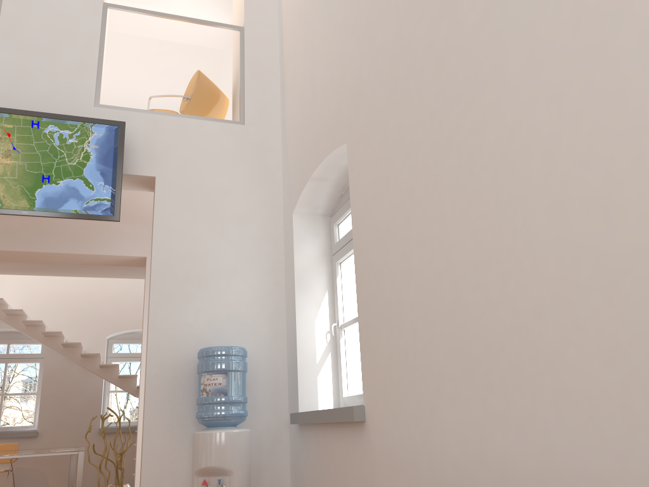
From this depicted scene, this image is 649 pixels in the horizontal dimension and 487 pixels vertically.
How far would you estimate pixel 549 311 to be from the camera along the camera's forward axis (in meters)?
1.77

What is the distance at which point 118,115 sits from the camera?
4.87m

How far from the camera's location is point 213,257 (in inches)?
187

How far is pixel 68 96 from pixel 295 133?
1.95 meters

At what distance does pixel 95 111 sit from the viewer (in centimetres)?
482

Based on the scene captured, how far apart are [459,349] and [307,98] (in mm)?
2868

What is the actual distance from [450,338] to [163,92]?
151 inches

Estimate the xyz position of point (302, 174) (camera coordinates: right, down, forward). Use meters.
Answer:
(-0.18, -0.56, 4.55)

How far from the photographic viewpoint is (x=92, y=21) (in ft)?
16.6

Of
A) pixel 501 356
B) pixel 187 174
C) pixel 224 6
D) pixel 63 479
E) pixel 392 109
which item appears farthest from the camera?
pixel 63 479

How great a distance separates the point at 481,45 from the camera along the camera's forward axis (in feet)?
7.22

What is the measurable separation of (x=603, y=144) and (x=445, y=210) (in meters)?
0.86

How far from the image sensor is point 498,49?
6.88 feet

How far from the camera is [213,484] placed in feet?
12.7

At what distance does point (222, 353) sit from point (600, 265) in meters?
3.04

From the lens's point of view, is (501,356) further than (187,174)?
No

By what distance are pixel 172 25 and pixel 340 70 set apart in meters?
2.36

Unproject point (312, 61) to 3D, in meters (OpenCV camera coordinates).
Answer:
(-0.09, -1.44, 4.45)

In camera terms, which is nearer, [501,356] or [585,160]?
[585,160]

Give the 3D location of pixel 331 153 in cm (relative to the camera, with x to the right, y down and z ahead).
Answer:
(5, -62, 391)

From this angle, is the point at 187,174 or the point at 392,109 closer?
the point at 392,109

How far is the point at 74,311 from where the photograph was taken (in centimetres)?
1023

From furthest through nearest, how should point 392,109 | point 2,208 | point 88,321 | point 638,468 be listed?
point 88,321 > point 2,208 > point 392,109 > point 638,468
